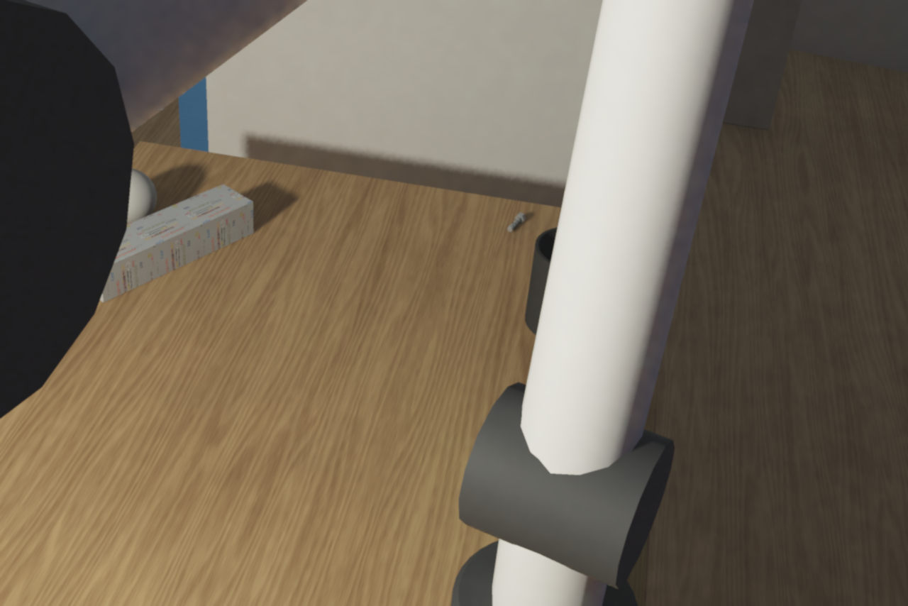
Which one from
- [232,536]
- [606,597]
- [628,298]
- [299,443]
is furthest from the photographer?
[299,443]

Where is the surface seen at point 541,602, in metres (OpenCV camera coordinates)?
(0.057, 0.195, 0.814)

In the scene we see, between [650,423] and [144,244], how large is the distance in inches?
19.48

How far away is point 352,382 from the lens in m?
1.095

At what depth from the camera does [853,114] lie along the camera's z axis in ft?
10.056

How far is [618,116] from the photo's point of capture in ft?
2.138

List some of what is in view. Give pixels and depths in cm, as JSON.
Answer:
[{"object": "bolt", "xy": [517, 221], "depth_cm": 132.5}]

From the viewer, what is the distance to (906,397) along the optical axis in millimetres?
2156

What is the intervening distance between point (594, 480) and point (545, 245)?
455 mm

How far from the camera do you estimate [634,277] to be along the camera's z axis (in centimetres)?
68.8

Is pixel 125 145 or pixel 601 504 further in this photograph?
pixel 601 504

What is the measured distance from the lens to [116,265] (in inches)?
45.27

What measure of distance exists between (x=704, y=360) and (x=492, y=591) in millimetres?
1398

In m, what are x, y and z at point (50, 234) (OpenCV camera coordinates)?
(-0.091, -0.015, 0.282)

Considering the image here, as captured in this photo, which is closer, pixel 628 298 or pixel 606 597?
pixel 628 298

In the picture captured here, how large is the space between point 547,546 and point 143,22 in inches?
21.06

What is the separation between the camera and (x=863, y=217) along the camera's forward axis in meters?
2.655

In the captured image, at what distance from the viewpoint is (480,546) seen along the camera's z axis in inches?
37.34
